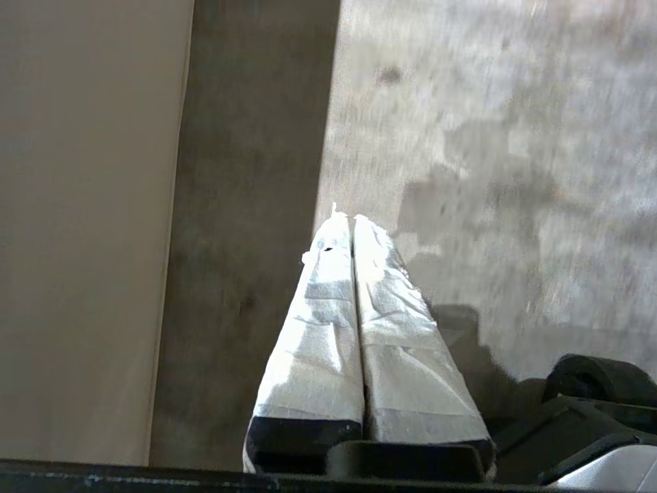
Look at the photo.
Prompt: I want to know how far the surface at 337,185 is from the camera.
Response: About 53.8 cm

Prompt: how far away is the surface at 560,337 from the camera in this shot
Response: About 56.0 cm

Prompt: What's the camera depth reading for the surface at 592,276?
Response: About 55.5 cm

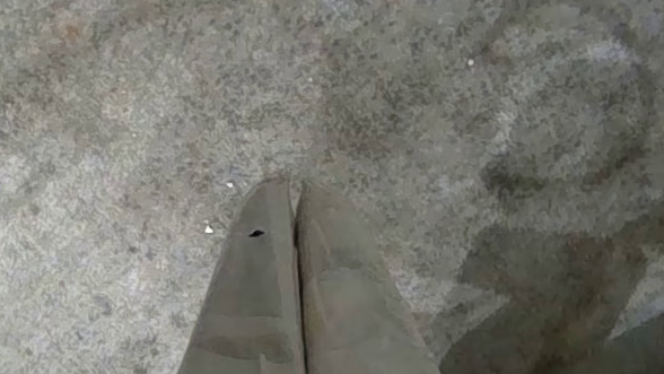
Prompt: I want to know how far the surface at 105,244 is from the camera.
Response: About 44.3 cm

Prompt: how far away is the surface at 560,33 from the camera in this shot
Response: About 42.6 cm

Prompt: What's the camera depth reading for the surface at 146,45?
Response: About 40.5 cm

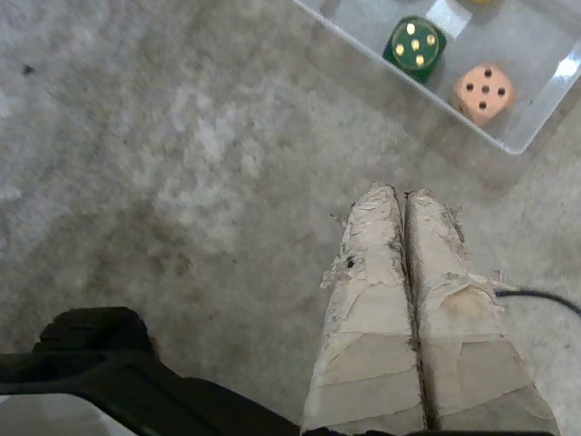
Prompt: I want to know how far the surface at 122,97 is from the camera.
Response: About 56.9 cm

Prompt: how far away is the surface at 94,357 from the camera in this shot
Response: About 38.8 cm

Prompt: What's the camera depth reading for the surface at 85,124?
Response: About 58.2 cm

